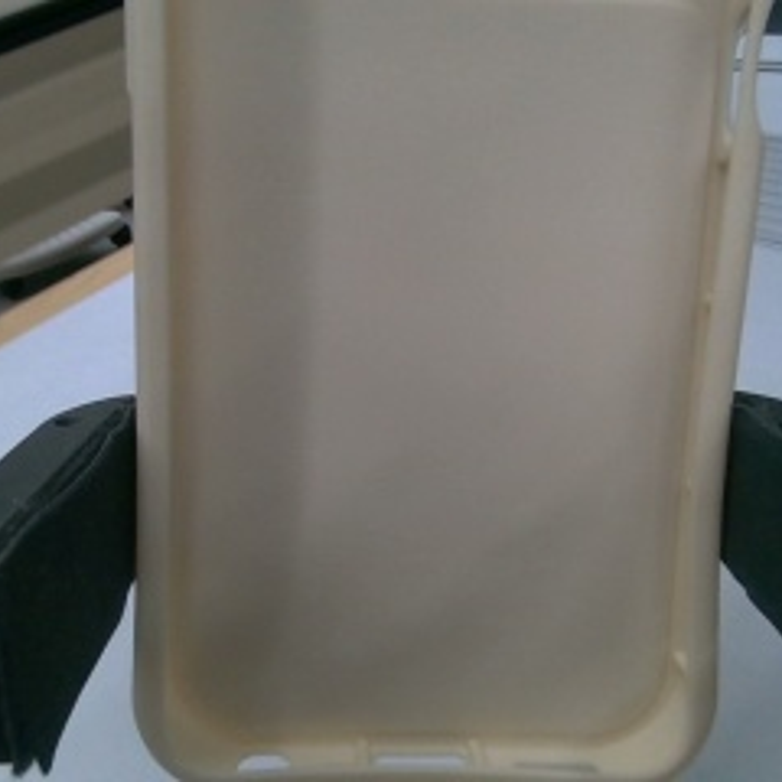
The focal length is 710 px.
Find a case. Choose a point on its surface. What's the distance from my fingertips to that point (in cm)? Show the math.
Where the fingertips would meet: at (416, 437), depth ≈ 11.4 cm
Case: at (448, 174), depth ≈ 8.7 cm
Ahead = object depth − fingertip depth = 8.7 − 11.4 = -2.7 cm
Right of the fingertips ≈ 0.2 cm
Down from the fingertips ≈ -3.4 cm
Total distance = √(ahead² + right² + down²) = √((-2.7)² + 0.2² + (-3.4)²) = 4.3 cm
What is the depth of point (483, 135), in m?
0.09
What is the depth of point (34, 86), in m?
1.26
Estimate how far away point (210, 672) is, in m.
0.09
